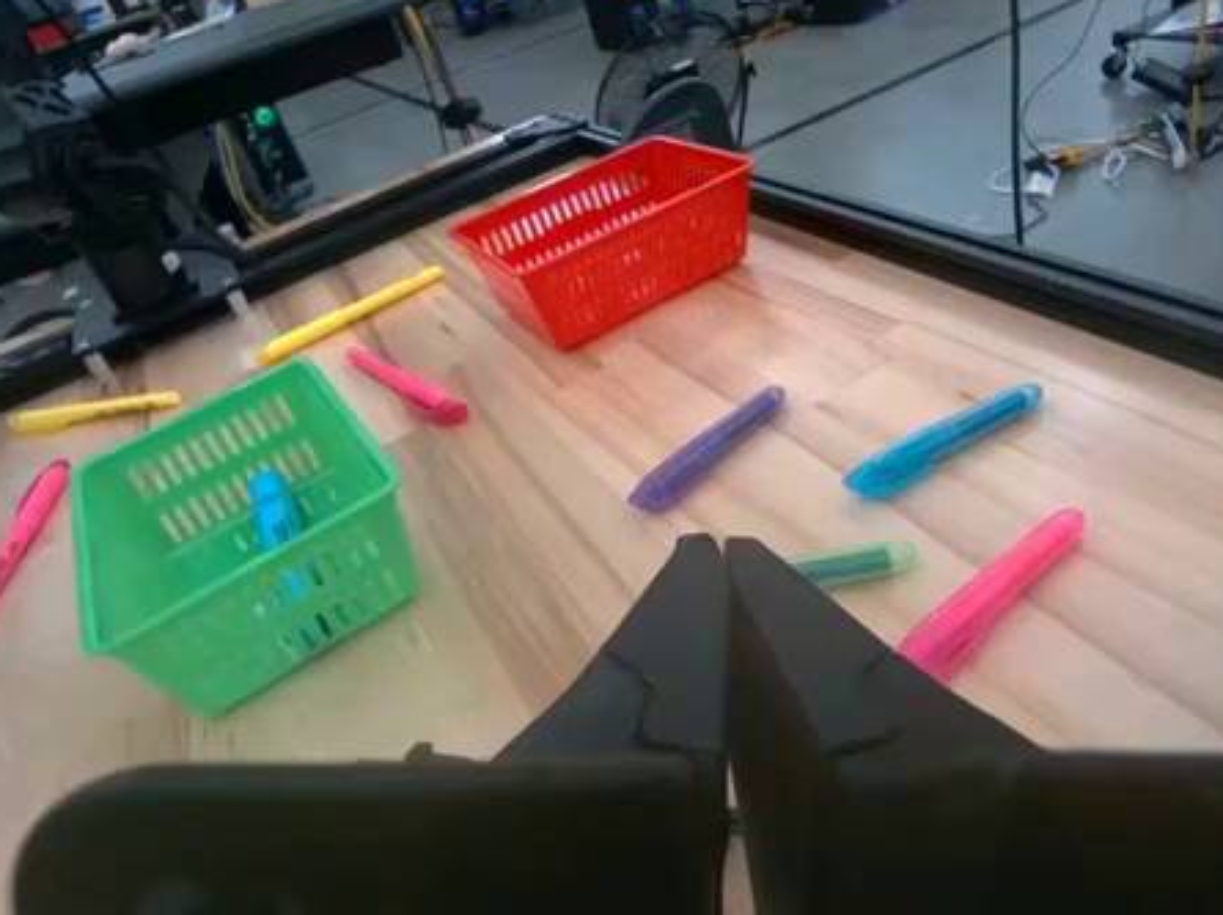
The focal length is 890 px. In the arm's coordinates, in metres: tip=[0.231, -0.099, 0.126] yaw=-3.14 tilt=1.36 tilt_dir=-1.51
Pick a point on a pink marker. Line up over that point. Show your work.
Pink marker: at (946, 638)
Where the gripper would land: below the image
Offset right in the image ~ 0.048 m
Offset up in the image ~ 0.104 m
Image right, in the arm's axes = (cos(yaw), sin(yaw)) = (cos(-3.14), sin(-3.14)) = (-1.000, -0.002)
Image up, in the arm's axes = (-sin(yaw), cos(yaw)) = (0.002, -1.000)
Move = offset right * image right + offset up * image up = 0.048 * (-1.000, -0.002) + 0.104 * (0.002, -1.000) = (-0.048, -0.104) m
Target = tip + move = (0.231, -0.099) + (-0.048, -0.104) = (0.183, -0.203) m
Distance to move = sqrt((-0.048)**2 + (-0.104)**2) = 0.115 m
Lined up already (within 0.02 m)? 0.115 >= 0.02, so no
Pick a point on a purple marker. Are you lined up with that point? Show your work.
Purple marker: at (663, 487)
Where the gripper would land: below the image
Offset right in the image ~ -0.035 m
Offset up in the image ~ 0.204 m
Image right, in the arm's axes = (cos(yaw), sin(yaw)) = (cos(-3.14), sin(-3.14)) = (-1.000, -0.002)
Image up, in the arm's axes = (-sin(yaw), cos(yaw)) = (0.002, -1.000)
Move = offset right * image right + offset up * image up = -0.035 * (-1.000, -0.002) + 0.204 * (0.002, -1.000) = (0.035, -0.204) m
Target = tip + move = (0.231, -0.099) + (0.035, -0.204) = (0.266, -0.303) m
Distance to move = sqrt(0.035**2 + (-0.204)**2) = 0.207 m
Lined up (within 0.02 m)? 0.207 >= 0.02, so no
